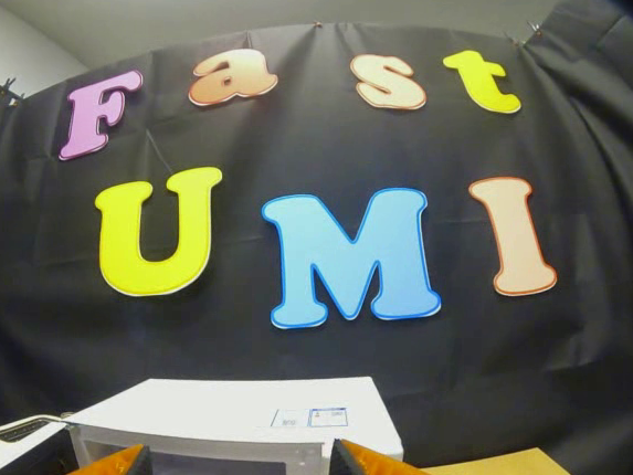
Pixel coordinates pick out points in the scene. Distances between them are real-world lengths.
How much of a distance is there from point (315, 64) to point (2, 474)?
1117mm

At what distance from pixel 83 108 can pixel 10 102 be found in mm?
526

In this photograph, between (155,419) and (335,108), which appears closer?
(155,419)

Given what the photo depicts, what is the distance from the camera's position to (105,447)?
30.8 cm

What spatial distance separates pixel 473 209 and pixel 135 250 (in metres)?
0.768

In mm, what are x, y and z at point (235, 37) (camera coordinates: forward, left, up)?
(959, 203, 748)

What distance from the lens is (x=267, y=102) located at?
850 millimetres

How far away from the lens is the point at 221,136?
820 mm

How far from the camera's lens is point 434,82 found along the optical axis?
0.872m

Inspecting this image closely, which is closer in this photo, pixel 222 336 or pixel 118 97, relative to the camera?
pixel 222 336

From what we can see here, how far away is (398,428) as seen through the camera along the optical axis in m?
0.613

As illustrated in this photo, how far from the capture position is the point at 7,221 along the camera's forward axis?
76.7 centimetres

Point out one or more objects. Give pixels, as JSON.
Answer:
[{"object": "microwave oven", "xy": [234, 415]}]

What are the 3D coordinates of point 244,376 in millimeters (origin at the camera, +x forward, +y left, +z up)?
(657, 139, -317)

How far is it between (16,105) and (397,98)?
4.416 ft

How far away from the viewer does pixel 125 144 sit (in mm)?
827

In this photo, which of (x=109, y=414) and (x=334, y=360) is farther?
(x=334, y=360)

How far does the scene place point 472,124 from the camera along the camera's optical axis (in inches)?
32.31
